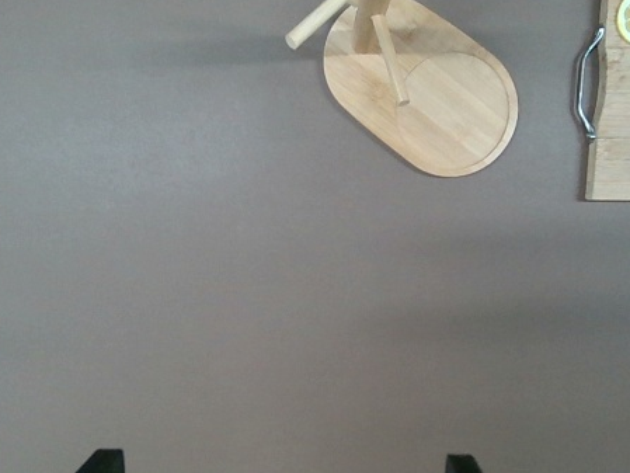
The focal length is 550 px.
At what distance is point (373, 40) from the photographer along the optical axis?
0.532 metres

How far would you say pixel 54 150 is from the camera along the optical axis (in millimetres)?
598

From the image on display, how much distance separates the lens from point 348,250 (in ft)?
1.983

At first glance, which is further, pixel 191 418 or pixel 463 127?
pixel 191 418

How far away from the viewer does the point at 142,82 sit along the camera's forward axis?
0.590 metres

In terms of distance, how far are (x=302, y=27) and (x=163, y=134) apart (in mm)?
301

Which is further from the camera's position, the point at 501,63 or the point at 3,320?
the point at 3,320

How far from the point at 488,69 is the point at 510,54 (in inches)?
1.18

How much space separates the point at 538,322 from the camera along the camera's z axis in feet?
1.998

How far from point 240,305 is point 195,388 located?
4.44 inches

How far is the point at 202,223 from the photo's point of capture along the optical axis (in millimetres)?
603

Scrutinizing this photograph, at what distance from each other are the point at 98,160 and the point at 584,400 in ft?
2.014

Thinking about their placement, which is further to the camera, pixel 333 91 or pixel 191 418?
pixel 191 418

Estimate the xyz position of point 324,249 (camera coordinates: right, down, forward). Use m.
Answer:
(0.011, 0.015, 0.605)

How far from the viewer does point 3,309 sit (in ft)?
2.018

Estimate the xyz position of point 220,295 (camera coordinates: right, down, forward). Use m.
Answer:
(-0.106, 0.067, 0.611)

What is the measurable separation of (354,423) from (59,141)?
1.495 feet

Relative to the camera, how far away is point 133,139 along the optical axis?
59.5 cm

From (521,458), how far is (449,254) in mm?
262

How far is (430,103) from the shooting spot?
1.906ft

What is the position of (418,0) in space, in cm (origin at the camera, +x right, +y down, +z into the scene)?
(10.7, -24.3, 57.9)
